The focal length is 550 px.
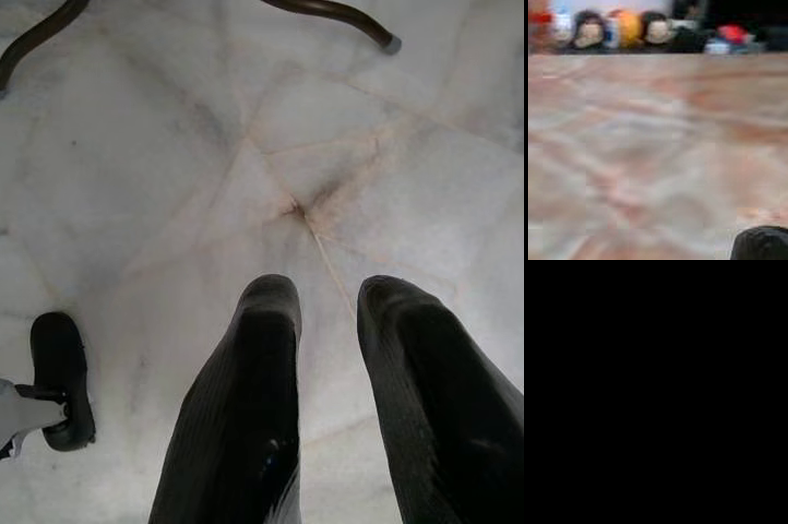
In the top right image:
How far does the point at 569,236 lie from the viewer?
1.318 ft

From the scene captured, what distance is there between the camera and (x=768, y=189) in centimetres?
52.6

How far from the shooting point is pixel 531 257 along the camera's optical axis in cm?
36.8

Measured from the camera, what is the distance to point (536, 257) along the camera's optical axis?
369 millimetres

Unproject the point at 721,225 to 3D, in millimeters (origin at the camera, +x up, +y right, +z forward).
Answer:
(-77, 50, 448)

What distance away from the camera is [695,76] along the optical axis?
920 millimetres

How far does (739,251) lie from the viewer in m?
0.107

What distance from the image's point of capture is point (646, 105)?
2.422 feet

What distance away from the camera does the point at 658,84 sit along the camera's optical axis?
858 mm

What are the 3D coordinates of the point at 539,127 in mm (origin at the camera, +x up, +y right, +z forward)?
(4, -135, 617)

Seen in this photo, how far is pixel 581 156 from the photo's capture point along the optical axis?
1.804 ft

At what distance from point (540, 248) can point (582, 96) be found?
1.299 ft

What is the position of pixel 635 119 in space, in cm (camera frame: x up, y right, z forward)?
(1.2, -2.9, 67.6)

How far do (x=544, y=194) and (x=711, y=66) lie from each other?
1.915 feet
